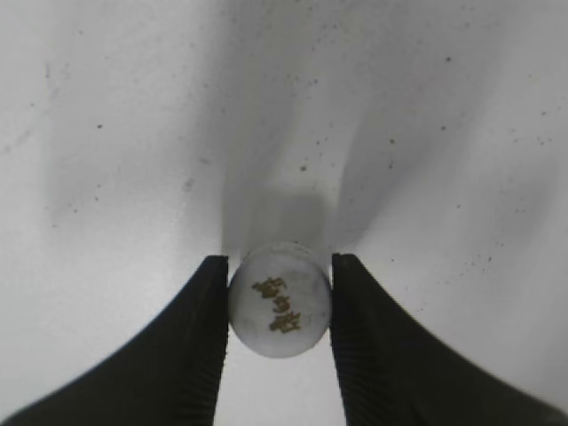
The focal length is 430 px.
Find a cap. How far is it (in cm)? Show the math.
Pixel: (281, 301)
Edge pixels: (280, 243), (280, 358)
Span in pixels = 358 - 243 = 115 px
Actual span ≈ 3.1 cm
Depth = focal length × actual span / span in pixels = 430 × 3.1 / 115 = 11.6 cm
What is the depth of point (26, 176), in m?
0.118
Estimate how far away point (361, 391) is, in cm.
8.5
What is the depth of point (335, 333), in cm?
11.1
